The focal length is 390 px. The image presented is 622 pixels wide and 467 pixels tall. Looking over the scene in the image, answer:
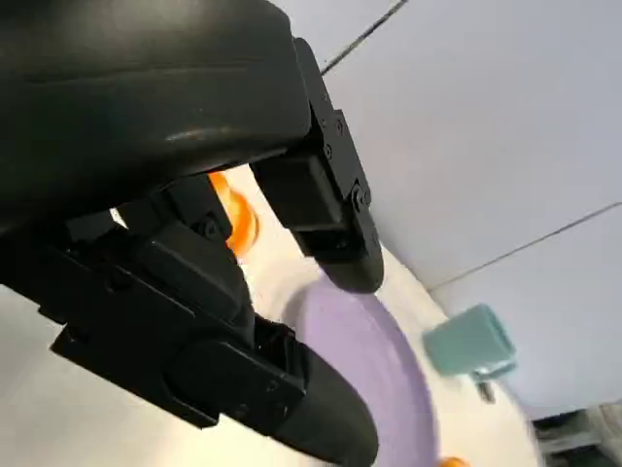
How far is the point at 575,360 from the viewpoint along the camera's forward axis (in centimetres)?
69.0

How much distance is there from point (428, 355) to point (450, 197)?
0.805 ft

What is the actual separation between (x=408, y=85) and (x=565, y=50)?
195mm

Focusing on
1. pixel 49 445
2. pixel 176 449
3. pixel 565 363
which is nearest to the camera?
pixel 49 445

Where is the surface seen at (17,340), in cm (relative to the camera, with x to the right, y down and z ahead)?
(-13.8, 4.9, 17.5)

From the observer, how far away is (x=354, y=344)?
396 mm

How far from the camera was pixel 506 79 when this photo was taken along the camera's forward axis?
0.51m

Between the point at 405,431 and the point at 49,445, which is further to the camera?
the point at 405,431

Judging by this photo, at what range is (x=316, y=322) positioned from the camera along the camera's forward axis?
0.36 m

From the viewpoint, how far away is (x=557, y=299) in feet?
2.10

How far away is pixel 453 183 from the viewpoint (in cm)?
59.4

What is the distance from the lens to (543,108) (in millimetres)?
512

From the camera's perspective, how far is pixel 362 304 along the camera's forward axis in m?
0.44

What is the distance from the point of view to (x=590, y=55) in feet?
1.55

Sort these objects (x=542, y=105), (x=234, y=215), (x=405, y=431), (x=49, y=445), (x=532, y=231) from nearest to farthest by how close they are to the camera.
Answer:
(x=49, y=445) → (x=234, y=215) → (x=405, y=431) → (x=542, y=105) → (x=532, y=231)

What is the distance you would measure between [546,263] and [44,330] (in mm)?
663

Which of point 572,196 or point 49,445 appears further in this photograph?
point 572,196

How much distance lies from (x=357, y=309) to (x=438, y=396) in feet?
0.63

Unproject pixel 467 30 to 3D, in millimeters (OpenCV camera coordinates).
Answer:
(198, -267, 494)

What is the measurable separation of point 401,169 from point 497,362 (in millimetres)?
310

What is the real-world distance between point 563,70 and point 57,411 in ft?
2.01

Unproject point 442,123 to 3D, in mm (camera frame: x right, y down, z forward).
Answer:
(184, -164, 556)

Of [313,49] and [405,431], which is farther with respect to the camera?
[313,49]
